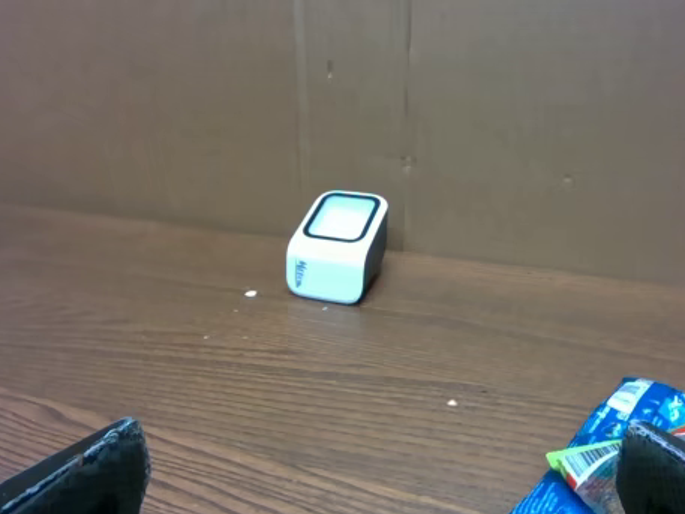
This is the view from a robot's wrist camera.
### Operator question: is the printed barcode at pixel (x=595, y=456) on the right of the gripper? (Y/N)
Y.

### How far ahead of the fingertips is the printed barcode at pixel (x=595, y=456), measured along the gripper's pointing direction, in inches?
~5.3 in.

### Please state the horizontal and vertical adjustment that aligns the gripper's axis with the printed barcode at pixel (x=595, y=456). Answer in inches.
Right 4.8 in, down 5.5 in.

